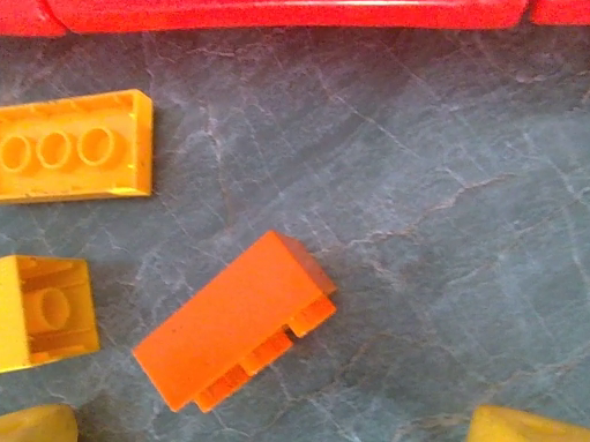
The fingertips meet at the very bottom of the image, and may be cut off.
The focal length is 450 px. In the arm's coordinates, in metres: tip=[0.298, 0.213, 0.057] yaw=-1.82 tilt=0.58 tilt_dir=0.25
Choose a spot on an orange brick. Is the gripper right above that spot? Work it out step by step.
Orange brick: pixel (226, 334)
Going straight down, the gripper lands at: (315, 384)
Error right in the image ≈ -0.016 m
Error up in the image ≈ 0.018 m
Image right, in the arm's axes = (cos(yaw), sin(yaw)) = (cos(-1.82), sin(-1.82)) = (-0.247, -0.969)
Image up, in the arm's axes = (-sin(yaw), cos(yaw)) = (0.969, -0.247)
Move = error right · image right + error up · image up = -0.016 · (-0.247, -0.969) + 0.018 · (0.969, -0.247) = (0.021, 0.011) m
Target = tip + move = (0.298, 0.213) + (0.021, 0.011) = (0.319, 0.224) m
Distance to move = √(0.021² + 0.011²) = 0.024 m
Lined up (within 0.02 m)? 0.024 ≥ 0.02, so no
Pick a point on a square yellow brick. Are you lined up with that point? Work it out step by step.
Square yellow brick: pixel (10, 313)
Going straight down, the gripper lands at: (315, 384)
Error right in the image ≈ -0.080 m
Error up in the image ≈ 0.021 m
Image right, in the arm's axes = (cos(yaw), sin(yaw)) = (cos(-1.82), sin(-1.82)) = (-0.247, -0.969)
Image up, in the arm's axes = (-sin(yaw), cos(yaw)) = (0.969, -0.247)
Move = error right · image right + error up · image up = -0.080 · (-0.247, -0.969) + 0.021 · (0.969, -0.247) = (0.040, 0.072) m
Target = tip + move = (0.298, 0.213) + (0.040, 0.072) = (0.338, 0.285) m
Distance to move = √(0.040² + 0.072²) = 0.082 m
Lined up (within 0.02 m)? 0.082 ≥ 0.02, so no
